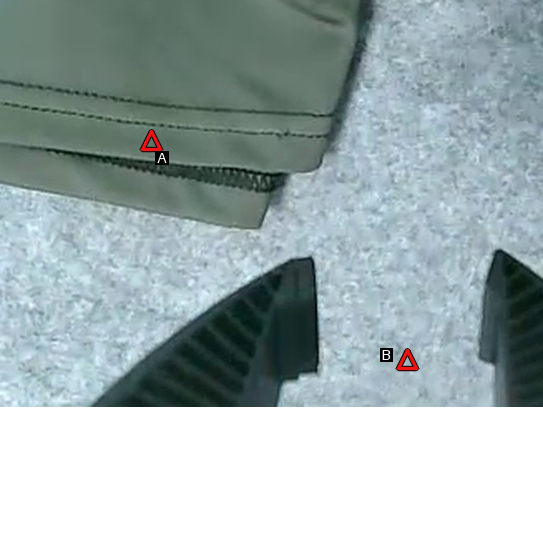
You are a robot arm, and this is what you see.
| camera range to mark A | 8.7 inches |
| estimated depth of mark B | 9.5 inches |
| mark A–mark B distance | 4.2 inches |
